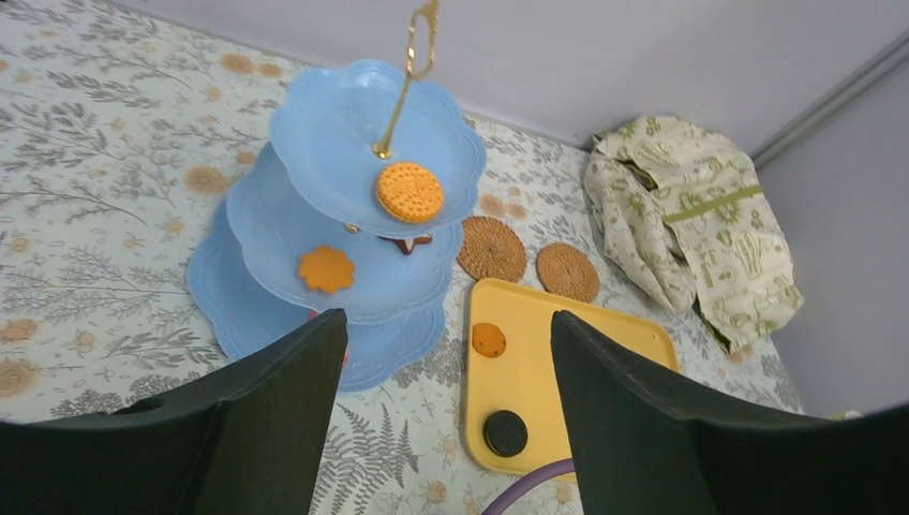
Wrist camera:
On the horizontal interval spanning the centers of the orange flower biscuit located at (326, 268) and the dark sandwich biscuit located at (505, 432), which end, right or left, is the dark sandwich biscuit located at (505, 432) at?
right
If the image is rotated 180 degrees, which side of the dark sandwich biscuit located at (505, 432) does the orange flower biscuit located at (326, 268) end up on: right or left?
right
Of the round orange biscuit located at (410, 191) and the dark sandwich biscuit located at (505, 432), is the dark sandwich biscuit located at (505, 432) the one that isn't nearer the camera?
yes
Which side of the photo, bottom or top, should a crop start from so that the round orange biscuit located at (410, 191) disappears before the dark sandwich biscuit located at (505, 432)?
top
